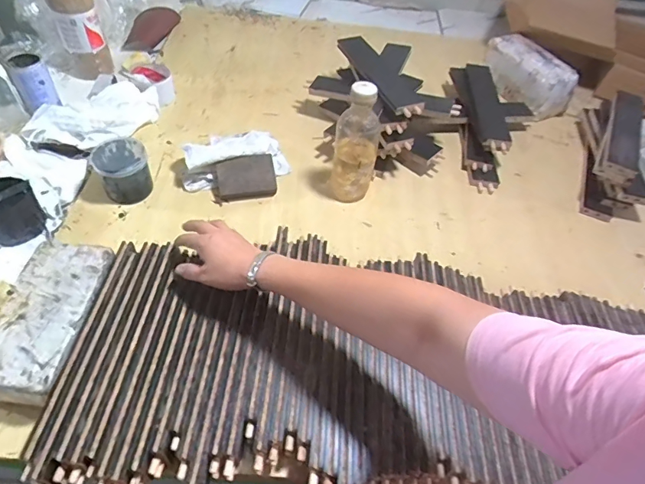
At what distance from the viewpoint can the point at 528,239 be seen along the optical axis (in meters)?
0.80

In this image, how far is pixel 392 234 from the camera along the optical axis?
755mm

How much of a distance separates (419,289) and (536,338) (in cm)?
12.9

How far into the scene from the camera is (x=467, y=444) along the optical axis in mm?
493

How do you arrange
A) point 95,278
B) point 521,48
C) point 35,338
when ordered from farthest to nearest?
point 521,48, point 95,278, point 35,338

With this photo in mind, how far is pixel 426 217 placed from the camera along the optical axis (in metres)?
0.79

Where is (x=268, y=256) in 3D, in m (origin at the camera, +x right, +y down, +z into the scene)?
(-0.063, 0.017, 0.515)

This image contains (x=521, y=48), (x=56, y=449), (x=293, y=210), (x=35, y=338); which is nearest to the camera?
(x=56, y=449)

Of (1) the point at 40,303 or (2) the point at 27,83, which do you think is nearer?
(1) the point at 40,303

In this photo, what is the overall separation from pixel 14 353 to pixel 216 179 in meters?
0.39

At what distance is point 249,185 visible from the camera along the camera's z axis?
769mm

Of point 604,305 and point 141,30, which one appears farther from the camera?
point 141,30

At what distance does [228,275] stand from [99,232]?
0.31 meters

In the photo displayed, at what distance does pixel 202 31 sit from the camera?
1125 mm

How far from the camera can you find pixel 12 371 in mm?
482

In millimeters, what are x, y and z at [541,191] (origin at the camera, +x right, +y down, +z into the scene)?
(442, -101, 880)

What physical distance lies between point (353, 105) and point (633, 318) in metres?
0.52

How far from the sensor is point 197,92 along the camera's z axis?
38.16 inches

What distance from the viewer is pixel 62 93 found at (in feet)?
3.13

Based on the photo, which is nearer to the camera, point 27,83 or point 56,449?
point 56,449

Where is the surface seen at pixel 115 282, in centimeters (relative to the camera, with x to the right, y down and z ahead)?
(-27.6, 5.4, 58.1)

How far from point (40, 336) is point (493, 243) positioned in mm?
686

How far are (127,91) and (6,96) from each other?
208 mm
